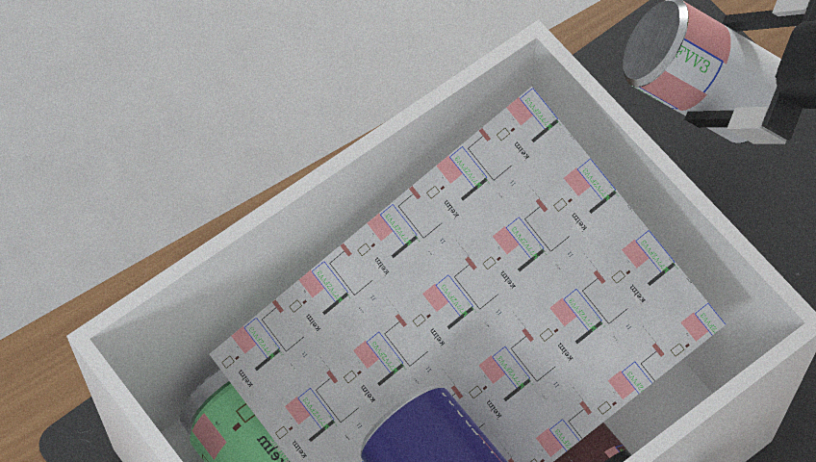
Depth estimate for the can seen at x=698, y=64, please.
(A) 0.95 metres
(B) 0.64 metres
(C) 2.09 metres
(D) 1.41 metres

(D) 1.41 metres

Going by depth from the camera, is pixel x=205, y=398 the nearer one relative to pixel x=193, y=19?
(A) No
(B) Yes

(B) Yes

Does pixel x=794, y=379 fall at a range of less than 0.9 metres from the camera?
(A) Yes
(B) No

(B) No

